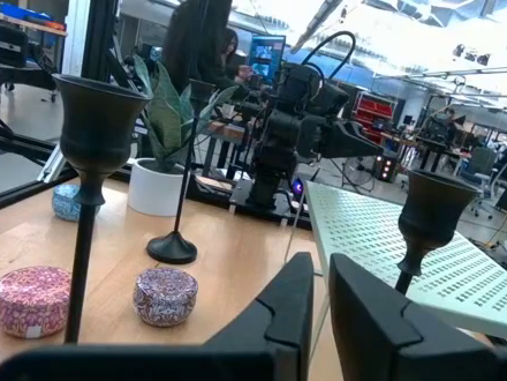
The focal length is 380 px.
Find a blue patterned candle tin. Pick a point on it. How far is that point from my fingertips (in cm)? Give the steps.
Where the fingertips would meet: at (324, 269), depth ≈ 10.9 cm
Blue patterned candle tin: at (66, 208), depth ≈ 51.1 cm
Forward = object depth - fingertip depth = 51.1 - 10.9 = 40.2 cm
Right of the fingertips ≈ -31.6 cm
Down from the fingertips ≈ -1.4 cm
Total distance = √(forward² + right² + down²) = √(40.2² + (-31.6)² + (-1.4)²) = 51.2 cm
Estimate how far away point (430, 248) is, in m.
0.162
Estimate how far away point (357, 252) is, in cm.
32.9
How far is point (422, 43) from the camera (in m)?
5.001
